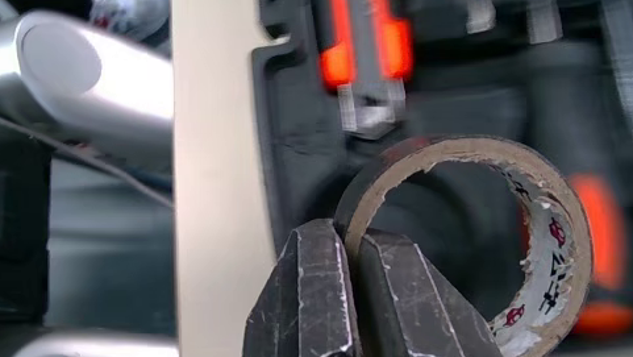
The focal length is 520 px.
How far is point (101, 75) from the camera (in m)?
0.398
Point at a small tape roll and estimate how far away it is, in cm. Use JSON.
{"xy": [540, 316], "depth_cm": 10.5}
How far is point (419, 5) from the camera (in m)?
0.174
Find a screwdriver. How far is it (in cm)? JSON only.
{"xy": [559, 66], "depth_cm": 16.8}
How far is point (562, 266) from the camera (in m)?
0.104
